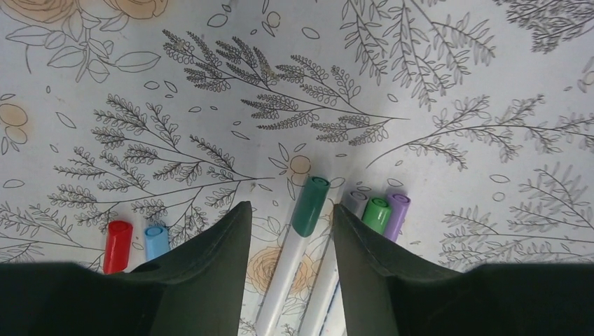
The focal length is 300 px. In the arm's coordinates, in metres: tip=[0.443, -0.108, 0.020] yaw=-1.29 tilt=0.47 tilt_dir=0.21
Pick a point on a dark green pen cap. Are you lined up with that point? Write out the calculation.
Dark green pen cap: at (312, 197)
Spot straight below the gripper: (293, 197)
Gap right in the picture ≈ 0.009 m
Gap up in the picture ≈ 0.004 m
Picture right, in the arm's axes = (cos(yaw), sin(yaw)) = (cos(-1.29), sin(-1.29)) = (0.277, -0.961)
Picture up, in the arm's axes = (-sin(yaw), cos(yaw)) = (0.961, 0.277)
Move = gap right * picture right + gap up * picture up = 0.009 * (0.277, -0.961) + 0.004 * (0.961, 0.277) = (0.006, -0.008) m
New position = tip + move = (0.443, -0.108) + (0.006, -0.008) = (0.449, -0.116) m
Distance to move = sqrt(0.006^2 + (-0.008)^2) = 0.010 m
Lined up (within 0.02 m)? 0.010 < 0.02, so yes
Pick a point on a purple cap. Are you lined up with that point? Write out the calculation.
Purple cap: at (398, 201)
Spot straight below the gripper: (293, 197)
Gap right in the picture ≈ 0.054 m
Gap up in the picture ≈ 0.002 m
Picture right, in the arm's axes = (cos(yaw), sin(yaw)) = (cos(-1.29), sin(-1.29)) = (0.277, -0.961)
Picture up, in the arm's axes = (-sin(yaw), cos(yaw)) = (0.961, 0.277)
Move = gap right * picture right + gap up * picture up = 0.054 * (0.277, -0.961) + 0.002 * (0.961, 0.277) = (0.017, -0.051) m
New position = tip + move = (0.443, -0.108) + (0.017, -0.051) = (0.460, -0.159) m
Distance to move = sqrt(0.017^2 + (-0.051)^2) = 0.054 m
Lined up (within 0.02 m)? 0.054 >= 0.02, so no
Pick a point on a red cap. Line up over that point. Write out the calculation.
Red cap: at (118, 227)
Spot straight below the gripper: (293, 197)
Gap right in the picture ≈ -0.096 m
Gap up in the picture ≈ -0.017 m
Picture right, in the arm's axes = (cos(yaw), sin(yaw)) = (cos(-1.29), sin(-1.29)) = (0.277, -0.961)
Picture up, in the arm's axes = (-sin(yaw), cos(yaw)) = (0.961, 0.277)
Move = gap right * picture right + gap up * picture up = -0.096 * (0.277, -0.961) + (-0.017) * (0.961, 0.277) = (-0.043, 0.088) m
New position = tip + move = (0.443, -0.108) + (-0.043, 0.088) = (0.400, -0.020) m
Distance to move = sqrt((-0.043)^2 + 0.088^2) = 0.098 m
Already lined up (within 0.02 m)? 0.098 >= 0.02, so no
